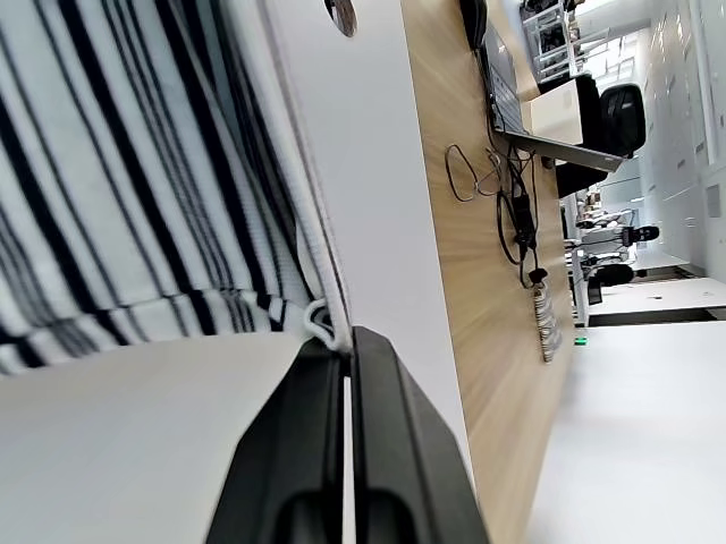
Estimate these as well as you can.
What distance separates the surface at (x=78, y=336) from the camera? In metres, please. 0.12 metres
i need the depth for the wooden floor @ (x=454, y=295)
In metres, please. 0.42 metres
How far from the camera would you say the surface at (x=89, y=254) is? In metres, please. 0.12 metres
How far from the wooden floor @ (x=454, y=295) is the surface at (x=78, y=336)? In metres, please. 0.37 metres
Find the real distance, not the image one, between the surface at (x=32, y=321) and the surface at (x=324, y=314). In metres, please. 0.10 metres
